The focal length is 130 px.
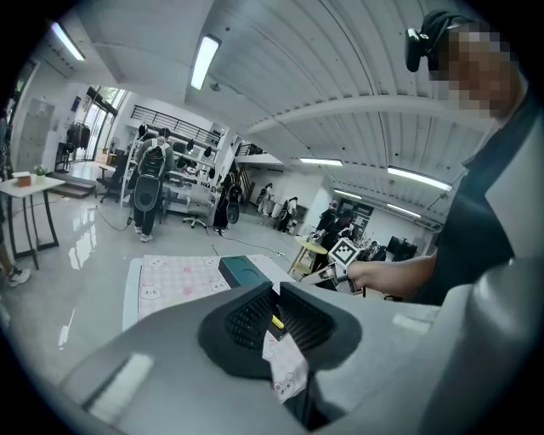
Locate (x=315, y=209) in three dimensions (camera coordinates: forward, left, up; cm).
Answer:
(468.5, -157.9, 40.5)

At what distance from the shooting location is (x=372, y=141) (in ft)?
5.97

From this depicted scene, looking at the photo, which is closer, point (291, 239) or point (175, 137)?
point (175, 137)

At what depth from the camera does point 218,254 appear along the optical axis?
6.705ft

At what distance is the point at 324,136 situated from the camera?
7.970ft

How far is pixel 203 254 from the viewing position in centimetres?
186.5

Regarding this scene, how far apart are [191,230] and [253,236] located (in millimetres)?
1583

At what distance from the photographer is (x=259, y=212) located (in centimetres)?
514.4

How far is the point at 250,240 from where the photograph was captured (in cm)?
314.9

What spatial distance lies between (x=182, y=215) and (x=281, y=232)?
3.40m

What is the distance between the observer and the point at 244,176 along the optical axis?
5.82 m

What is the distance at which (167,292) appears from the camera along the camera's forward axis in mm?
336

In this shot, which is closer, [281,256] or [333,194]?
[281,256]

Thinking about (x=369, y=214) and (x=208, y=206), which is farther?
(x=369, y=214)

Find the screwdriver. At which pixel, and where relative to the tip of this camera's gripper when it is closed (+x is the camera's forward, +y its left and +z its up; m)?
(278, 324), offset (0.262, -0.008, -0.304)

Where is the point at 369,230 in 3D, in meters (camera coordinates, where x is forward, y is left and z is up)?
(4.539, -3.889, -0.425)

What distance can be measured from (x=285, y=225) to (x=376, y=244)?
11.062 ft

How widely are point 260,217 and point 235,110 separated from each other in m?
3.52
